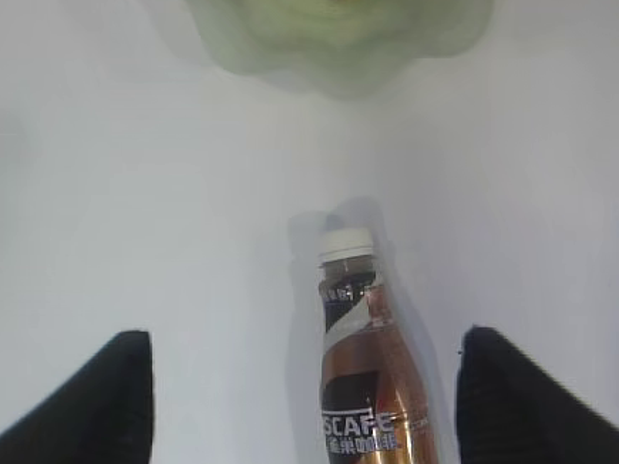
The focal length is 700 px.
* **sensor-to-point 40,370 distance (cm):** 42
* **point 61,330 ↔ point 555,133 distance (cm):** 33
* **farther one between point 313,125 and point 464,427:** point 313,125
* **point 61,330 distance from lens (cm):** 42
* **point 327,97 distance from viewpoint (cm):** 44
